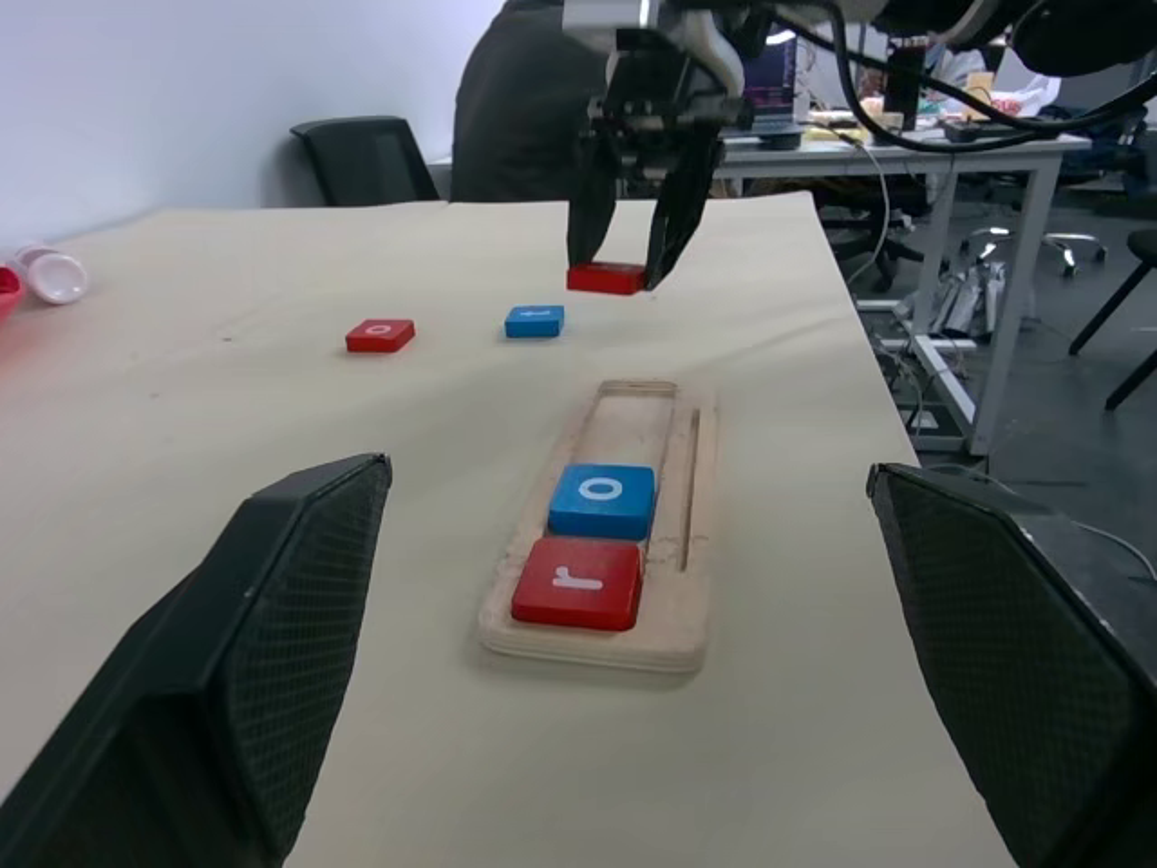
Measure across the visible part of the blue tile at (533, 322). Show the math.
Actual size ≈ 3.3 cm
Opposite edges: (505, 322), (563, 322)
Apparent size = 563 - 505 = 58 px
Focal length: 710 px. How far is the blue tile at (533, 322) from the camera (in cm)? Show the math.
Distance = focal length × actual size / apparent size = 710 × 3.3 / 58 = 40.4 cm
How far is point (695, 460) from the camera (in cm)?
25.6
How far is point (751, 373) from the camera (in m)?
0.34
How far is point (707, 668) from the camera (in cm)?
18.1
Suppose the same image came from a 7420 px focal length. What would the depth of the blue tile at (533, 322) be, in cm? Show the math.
Distance = focal length × actual size / apparent size = 7420 × 3.3 / 58 = 422.2 cm
